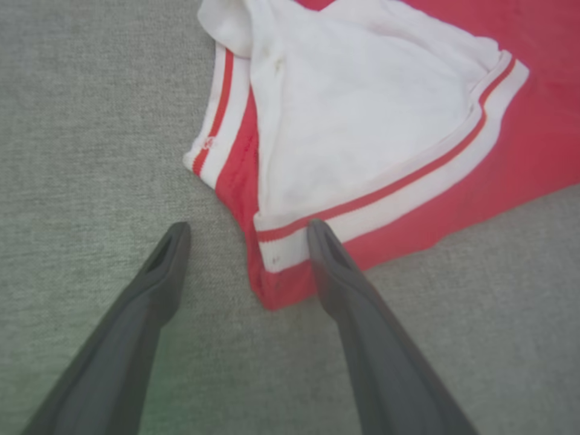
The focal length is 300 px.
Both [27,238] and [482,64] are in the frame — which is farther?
[482,64]

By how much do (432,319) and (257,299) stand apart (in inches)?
2.73

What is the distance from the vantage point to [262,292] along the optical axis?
0.344 feet

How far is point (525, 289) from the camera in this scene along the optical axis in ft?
0.440

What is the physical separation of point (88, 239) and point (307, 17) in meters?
0.129

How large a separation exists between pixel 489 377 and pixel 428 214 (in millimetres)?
67

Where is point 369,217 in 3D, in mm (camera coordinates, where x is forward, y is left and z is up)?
(118, -31, 0)

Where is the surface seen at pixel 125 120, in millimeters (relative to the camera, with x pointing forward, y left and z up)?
(114, 67, 40)

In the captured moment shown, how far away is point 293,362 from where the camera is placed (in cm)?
10.4

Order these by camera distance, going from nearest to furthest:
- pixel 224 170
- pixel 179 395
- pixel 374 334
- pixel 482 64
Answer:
pixel 374 334
pixel 179 395
pixel 224 170
pixel 482 64

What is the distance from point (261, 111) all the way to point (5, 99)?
0.105 meters

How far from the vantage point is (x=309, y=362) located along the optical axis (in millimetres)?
105

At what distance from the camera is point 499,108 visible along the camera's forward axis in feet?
0.481

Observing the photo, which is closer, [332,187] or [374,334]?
[374,334]

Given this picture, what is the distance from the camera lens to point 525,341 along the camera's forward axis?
12.8 centimetres

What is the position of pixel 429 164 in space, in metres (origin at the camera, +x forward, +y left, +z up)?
(0.127, -0.058, 0.023)

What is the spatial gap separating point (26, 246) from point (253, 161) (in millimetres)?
85

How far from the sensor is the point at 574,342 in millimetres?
134

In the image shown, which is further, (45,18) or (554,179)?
(554,179)

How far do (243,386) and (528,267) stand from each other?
13.2cm

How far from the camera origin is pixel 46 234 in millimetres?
95

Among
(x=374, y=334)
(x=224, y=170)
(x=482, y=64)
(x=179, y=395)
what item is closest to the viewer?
(x=374, y=334)

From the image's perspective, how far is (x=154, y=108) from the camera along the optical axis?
0.119 meters
